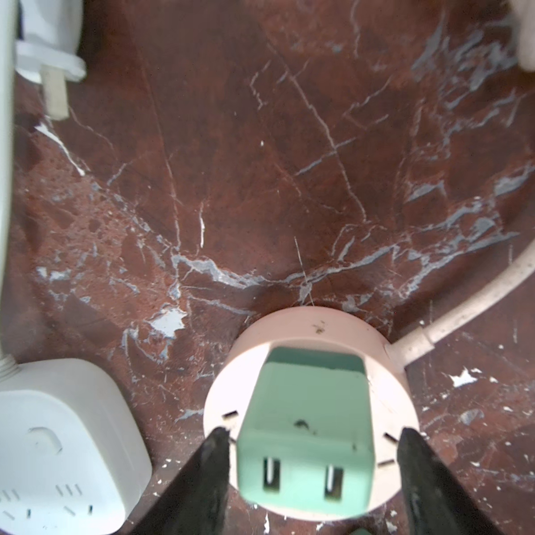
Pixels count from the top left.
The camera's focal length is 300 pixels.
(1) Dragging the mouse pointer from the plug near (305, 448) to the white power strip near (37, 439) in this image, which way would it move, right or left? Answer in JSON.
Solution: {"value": "left"}
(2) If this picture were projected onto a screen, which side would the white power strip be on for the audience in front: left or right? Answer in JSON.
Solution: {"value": "left"}
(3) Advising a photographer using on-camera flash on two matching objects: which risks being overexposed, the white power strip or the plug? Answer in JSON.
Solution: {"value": "the plug"}
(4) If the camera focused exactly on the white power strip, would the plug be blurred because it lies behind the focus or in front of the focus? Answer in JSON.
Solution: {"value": "in front of the focus"}
